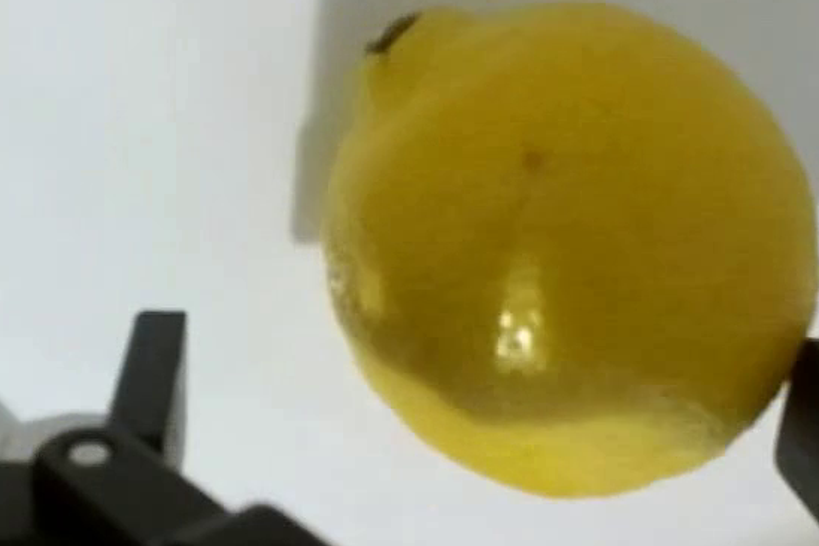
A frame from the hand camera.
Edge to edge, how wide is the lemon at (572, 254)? 0.066 meters
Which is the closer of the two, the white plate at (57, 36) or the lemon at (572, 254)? the lemon
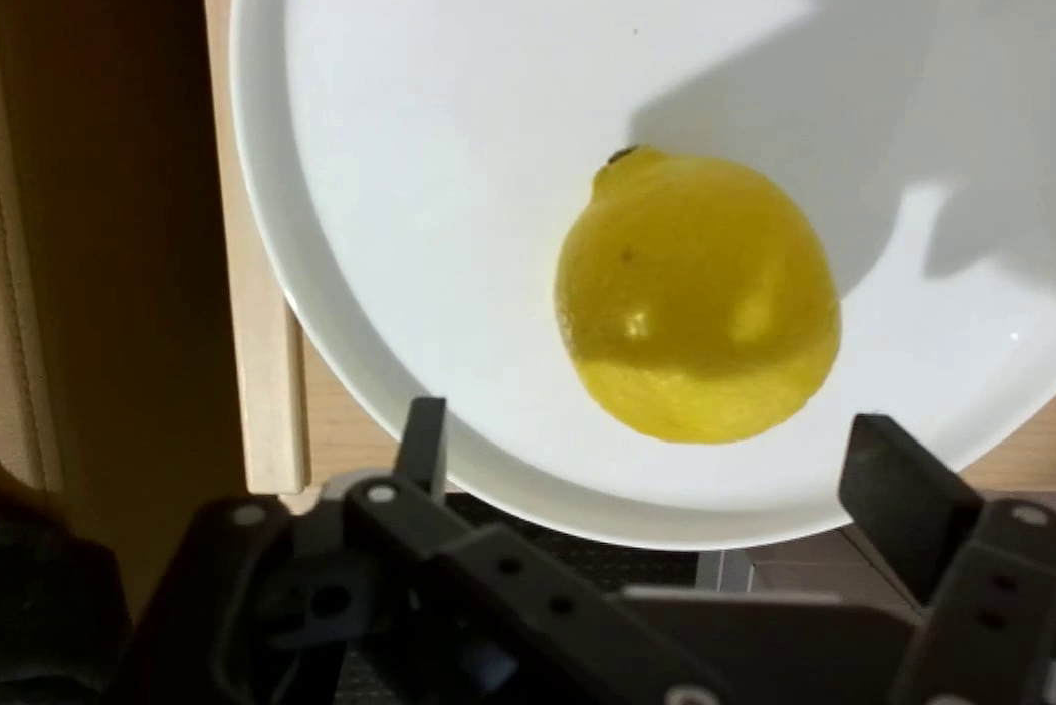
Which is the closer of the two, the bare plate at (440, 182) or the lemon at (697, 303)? the lemon
